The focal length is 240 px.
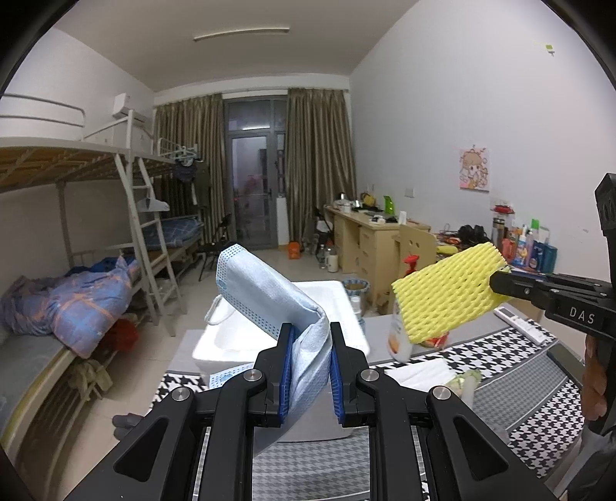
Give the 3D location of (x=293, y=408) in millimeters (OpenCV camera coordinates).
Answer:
(-6, 55, 82)

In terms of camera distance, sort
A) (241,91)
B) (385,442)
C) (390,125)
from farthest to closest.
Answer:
(241,91), (390,125), (385,442)

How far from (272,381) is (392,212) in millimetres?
2760

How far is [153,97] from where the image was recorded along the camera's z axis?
265.0 cm

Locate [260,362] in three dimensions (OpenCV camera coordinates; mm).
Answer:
(-20, 37, 88)

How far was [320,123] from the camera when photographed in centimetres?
335.1

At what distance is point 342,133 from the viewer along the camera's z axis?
345.8 cm

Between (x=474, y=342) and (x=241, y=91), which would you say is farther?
(x=241, y=91)

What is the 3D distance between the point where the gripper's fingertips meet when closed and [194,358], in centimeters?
14.4

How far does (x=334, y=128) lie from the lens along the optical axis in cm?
342.5

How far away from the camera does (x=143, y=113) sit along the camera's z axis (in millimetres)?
2473

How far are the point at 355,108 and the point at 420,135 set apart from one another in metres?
1.952

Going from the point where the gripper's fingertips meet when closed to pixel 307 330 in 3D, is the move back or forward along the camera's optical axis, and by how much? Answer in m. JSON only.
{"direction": "back", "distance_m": 0.031}

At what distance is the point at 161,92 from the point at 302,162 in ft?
9.836

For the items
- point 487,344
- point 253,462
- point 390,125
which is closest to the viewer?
point 253,462

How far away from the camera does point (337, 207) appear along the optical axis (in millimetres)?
3033

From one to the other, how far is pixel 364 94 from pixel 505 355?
370.5 centimetres

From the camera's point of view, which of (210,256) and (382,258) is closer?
(382,258)

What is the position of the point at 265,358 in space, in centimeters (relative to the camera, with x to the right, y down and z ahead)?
(-1.8, 3.6, 8.9)

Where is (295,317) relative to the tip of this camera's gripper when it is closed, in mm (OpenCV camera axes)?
(-7, -11, -16)

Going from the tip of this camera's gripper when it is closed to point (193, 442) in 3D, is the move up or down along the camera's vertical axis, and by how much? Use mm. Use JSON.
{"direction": "down", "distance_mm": 19}

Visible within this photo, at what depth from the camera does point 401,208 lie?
240.5 cm

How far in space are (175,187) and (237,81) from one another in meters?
2.099

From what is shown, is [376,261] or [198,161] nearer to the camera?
[376,261]

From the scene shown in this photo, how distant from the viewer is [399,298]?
21.0 centimetres

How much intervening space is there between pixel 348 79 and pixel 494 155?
339.2cm

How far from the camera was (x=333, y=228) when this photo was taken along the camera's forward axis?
316.4 centimetres
